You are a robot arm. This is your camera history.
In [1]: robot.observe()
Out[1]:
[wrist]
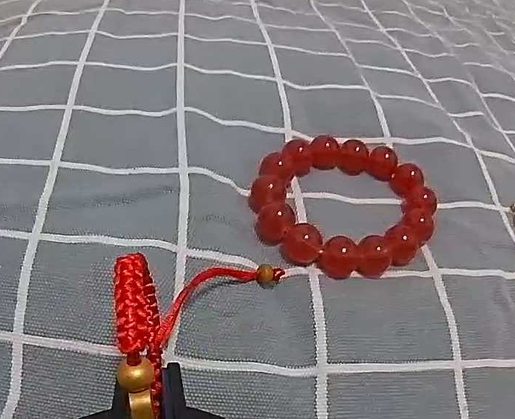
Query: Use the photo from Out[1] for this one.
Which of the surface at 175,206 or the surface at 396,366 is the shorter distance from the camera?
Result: surface at 396,366
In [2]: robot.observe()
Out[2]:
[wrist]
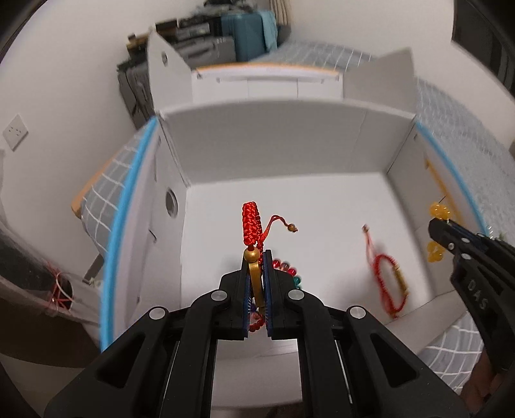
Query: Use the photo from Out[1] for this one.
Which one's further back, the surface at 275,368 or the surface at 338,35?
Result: surface at 338,35
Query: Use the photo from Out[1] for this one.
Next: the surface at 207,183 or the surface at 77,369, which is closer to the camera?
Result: surface at 77,369
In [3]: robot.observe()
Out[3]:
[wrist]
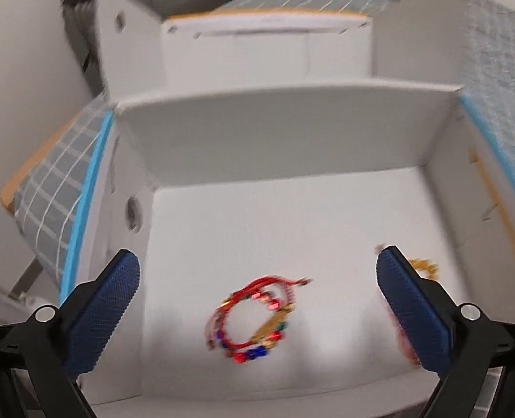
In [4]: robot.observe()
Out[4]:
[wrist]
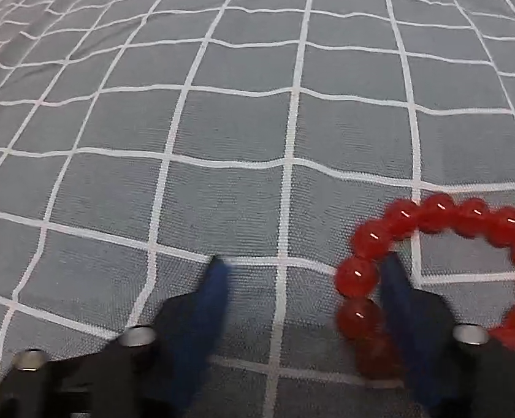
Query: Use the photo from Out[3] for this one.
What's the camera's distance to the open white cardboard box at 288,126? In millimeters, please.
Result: 258
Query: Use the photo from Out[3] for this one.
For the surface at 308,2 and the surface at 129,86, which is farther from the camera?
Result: surface at 308,2
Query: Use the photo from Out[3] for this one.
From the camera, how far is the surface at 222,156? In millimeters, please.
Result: 284
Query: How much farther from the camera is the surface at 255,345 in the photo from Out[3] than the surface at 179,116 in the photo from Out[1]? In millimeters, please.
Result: 44
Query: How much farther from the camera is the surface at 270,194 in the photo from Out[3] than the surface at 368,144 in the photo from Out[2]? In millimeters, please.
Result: 81
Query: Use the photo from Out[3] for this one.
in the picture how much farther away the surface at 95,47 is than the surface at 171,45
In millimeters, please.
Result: 155
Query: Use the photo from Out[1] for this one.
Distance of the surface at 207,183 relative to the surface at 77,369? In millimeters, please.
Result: 84
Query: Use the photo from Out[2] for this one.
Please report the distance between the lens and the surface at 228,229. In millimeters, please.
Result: 234
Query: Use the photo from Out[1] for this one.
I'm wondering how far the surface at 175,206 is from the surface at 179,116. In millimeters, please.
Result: 51
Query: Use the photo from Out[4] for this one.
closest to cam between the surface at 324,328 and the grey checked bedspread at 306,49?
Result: surface at 324,328
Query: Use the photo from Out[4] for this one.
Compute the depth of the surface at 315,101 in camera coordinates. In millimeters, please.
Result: 150
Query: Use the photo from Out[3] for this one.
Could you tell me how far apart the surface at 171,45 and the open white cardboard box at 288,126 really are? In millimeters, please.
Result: 271
